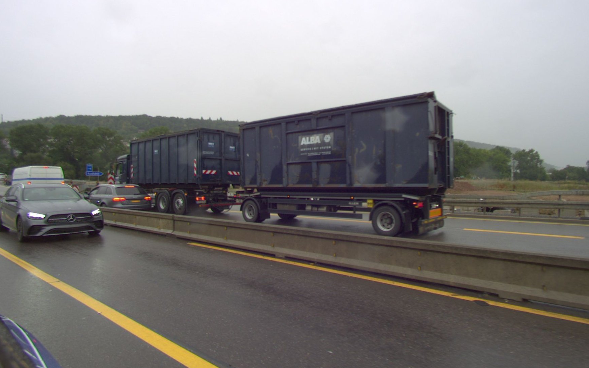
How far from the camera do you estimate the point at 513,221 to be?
1396 cm

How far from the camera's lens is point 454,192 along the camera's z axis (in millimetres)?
8134

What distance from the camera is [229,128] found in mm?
14791

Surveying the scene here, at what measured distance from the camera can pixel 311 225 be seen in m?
11.3

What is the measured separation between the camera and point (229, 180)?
14.8 metres

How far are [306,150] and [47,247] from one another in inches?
283

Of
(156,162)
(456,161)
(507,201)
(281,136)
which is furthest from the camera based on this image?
(156,162)

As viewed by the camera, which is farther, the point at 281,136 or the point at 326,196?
the point at 281,136

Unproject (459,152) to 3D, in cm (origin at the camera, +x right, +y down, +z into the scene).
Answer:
(399, -74, 804)

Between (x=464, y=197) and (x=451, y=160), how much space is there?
204cm

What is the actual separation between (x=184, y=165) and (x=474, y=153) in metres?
11.8

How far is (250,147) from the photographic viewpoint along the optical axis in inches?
619

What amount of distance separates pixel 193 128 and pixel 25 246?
314 inches

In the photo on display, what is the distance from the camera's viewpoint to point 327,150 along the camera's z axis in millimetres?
10380

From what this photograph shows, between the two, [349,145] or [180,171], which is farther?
[180,171]

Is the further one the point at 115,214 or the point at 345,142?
the point at 115,214

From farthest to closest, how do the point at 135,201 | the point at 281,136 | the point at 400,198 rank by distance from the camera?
the point at 135,201
the point at 281,136
the point at 400,198

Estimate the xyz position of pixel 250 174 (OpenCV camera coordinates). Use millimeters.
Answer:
(-2047, -425, 15708)

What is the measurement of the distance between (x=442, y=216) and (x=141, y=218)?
336 inches

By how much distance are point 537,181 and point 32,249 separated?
88996 millimetres

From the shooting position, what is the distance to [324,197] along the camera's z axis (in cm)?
1058

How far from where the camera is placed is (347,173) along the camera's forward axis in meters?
9.97

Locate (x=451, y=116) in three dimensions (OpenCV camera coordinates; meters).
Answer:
(3.82, -1.60, 8.08)
